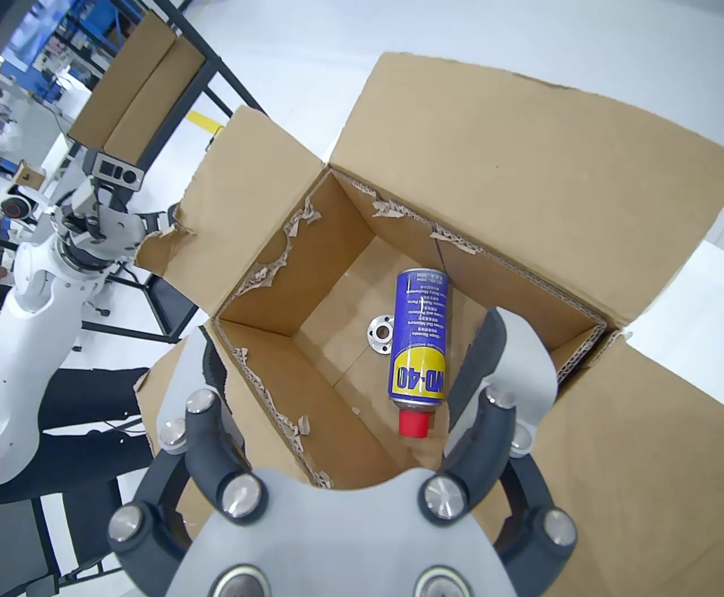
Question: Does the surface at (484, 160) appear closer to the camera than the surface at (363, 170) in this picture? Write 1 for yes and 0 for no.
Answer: 1

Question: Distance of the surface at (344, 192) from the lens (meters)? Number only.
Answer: 0.345

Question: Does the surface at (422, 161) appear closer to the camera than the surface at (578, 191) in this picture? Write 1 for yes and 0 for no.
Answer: 0

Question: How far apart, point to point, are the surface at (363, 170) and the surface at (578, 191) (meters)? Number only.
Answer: 0.184

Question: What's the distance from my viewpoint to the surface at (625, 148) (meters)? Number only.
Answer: 0.165

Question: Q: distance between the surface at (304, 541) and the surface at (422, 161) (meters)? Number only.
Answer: 0.263

